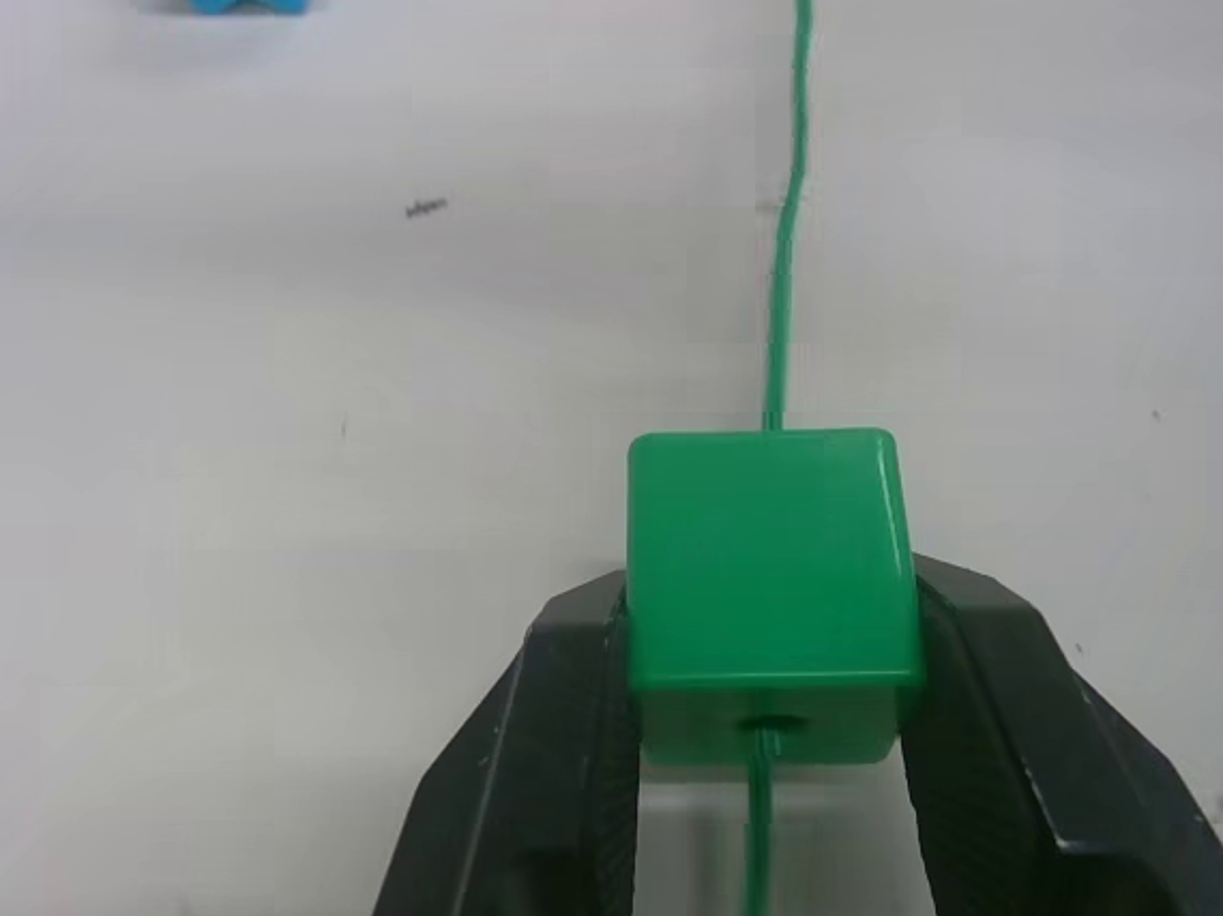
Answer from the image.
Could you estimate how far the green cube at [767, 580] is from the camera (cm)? ~8 centimeters.
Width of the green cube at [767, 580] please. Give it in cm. ~3 centimeters.
